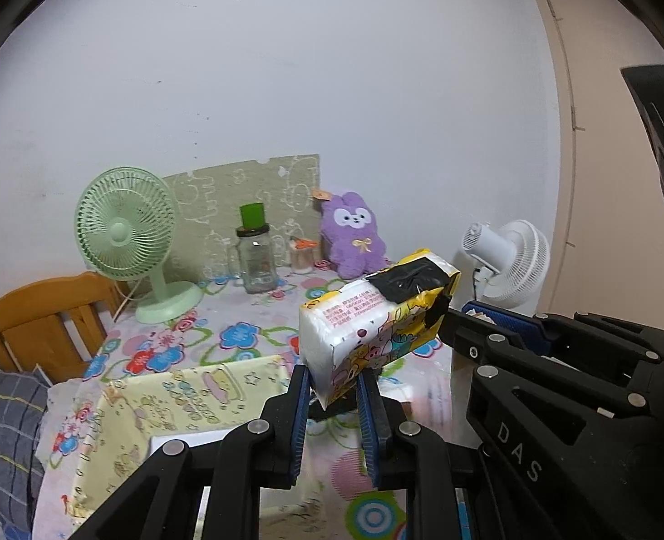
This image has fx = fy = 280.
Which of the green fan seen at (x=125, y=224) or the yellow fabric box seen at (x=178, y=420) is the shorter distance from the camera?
yellow fabric box
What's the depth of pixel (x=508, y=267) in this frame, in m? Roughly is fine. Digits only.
0.72
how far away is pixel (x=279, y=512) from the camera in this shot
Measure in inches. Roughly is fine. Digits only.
4
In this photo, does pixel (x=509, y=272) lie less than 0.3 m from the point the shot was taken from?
nope
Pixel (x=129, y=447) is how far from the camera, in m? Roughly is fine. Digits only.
0.18
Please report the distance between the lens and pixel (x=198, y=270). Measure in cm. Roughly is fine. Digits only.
68
